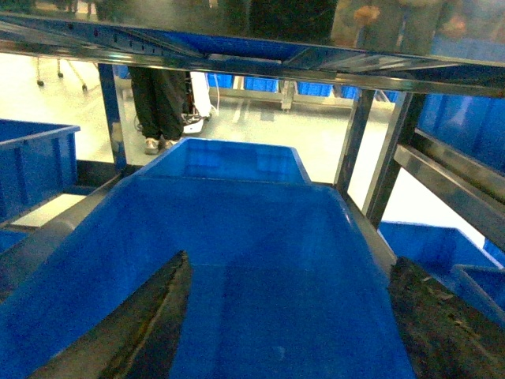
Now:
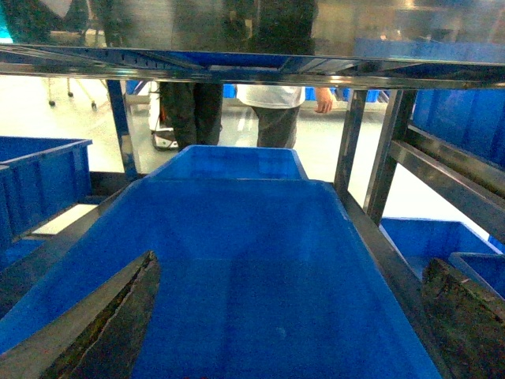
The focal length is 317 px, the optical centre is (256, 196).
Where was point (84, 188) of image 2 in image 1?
[70, 177]
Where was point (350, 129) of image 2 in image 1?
[354, 129]
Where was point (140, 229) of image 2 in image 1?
[129, 231]
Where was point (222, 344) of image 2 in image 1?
[215, 364]
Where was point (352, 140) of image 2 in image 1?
[355, 140]
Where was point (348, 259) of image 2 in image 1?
[360, 279]
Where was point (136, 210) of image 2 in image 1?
[125, 210]
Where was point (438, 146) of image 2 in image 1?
[447, 153]
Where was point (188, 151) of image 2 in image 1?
[183, 144]
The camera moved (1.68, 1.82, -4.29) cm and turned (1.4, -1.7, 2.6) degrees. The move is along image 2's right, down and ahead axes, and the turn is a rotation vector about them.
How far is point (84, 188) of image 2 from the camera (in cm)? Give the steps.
Same point in image 1: (70, 177)
Lens distortion: small
Corrected for the turn = (70, 177) rotated by (-1.4, 1.7, -2.6) degrees = (82, 193)
Disparity in y = 193 - 188 = 5 px, too small to triangulate
Depth by eye: about 100.9 cm
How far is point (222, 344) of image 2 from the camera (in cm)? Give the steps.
Same point in image 1: (215, 364)
Lens distortion: small
Corrected for the turn = (215, 364) rotated by (-1.4, 1.7, -2.6) degrees = (232, 375)
Disparity in y = 375 - 344 = 31 px
Pixels from centre = 375 - 196 = 179 px
Depth = (focal length * move down - pixels from centre * move ahead) / disparity = (317 * 1.82 - 179 * (-4.29)) / 31 = (576.94 - (-767.91)) / 31 = 1344.85 / 31 = 43.4 cm
